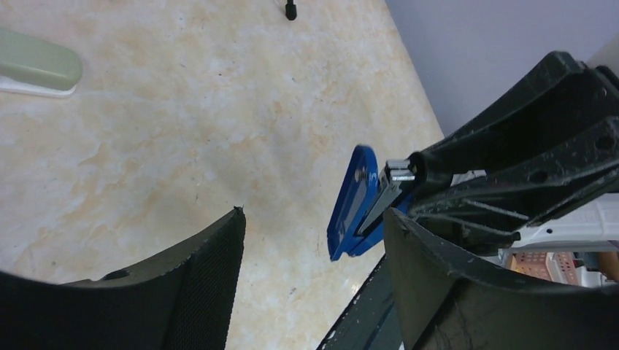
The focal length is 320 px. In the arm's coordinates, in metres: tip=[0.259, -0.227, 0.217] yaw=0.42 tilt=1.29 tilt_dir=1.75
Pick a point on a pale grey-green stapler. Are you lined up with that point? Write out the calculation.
Pale grey-green stapler: at (39, 65)
Where the gripper would land if it went straight down: (175, 249)
Gap right in the picture ≈ -0.126 m
Gap up in the picture ≈ 0.114 m
Picture right, in the arm's axes = (cos(yaw), sin(yaw)) = (cos(0.42), sin(0.42)) = (0.913, 0.408)
Picture up, in the arm's axes = (-sin(yaw), cos(yaw)) = (-0.408, 0.913)
Move = gap right · picture right + gap up · picture up = -0.126 · (0.913, 0.408) + 0.114 · (-0.408, 0.913) = (-0.162, 0.053) m
New position = tip + move = (0.259, -0.227) + (-0.162, 0.053) = (0.097, -0.174) m
Length of the move = √((-0.162)² + 0.053²) = 0.170 m
Lined up (within 0.02 m)? 0.170 ≥ 0.02, so no
